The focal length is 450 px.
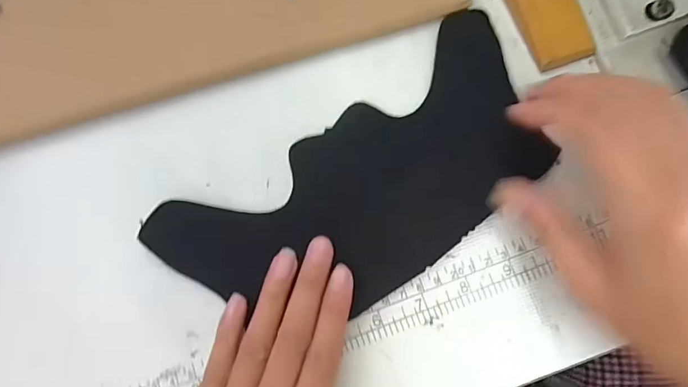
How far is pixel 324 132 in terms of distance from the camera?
0.257 metres

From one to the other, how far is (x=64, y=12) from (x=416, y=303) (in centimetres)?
27.3

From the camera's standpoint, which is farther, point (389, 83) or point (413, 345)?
point (389, 83)

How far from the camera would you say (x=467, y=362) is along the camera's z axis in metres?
0.231

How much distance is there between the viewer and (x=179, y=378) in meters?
0.240

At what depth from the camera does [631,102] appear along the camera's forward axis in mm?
181

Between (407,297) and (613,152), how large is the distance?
122mm

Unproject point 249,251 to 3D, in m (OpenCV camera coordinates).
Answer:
(-0.051, 0.031, 0.244)

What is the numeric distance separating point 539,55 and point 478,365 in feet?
0.580

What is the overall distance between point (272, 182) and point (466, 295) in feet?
0.406

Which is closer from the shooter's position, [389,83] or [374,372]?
[374,372]

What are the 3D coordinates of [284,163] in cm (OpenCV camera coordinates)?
(-3.4, -1.7, 25.5)

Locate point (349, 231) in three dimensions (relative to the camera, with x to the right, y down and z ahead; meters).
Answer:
(0.003, 0.021, 0.251)

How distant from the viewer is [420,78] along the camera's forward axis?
260 mm

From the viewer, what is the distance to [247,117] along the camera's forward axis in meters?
0.263

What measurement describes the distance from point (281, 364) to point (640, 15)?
0.269 m

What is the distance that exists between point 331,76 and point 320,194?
70 mm

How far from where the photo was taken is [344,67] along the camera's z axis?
10.41 inches

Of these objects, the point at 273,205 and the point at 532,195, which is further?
the point at 273,205

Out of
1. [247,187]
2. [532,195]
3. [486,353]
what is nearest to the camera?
[532,195]

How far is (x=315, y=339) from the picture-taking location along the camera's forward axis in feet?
0.730

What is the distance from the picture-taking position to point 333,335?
0.225 metres

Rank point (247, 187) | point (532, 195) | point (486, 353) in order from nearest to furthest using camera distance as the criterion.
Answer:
point (532, 195), point (486, 353), point (247, 187)
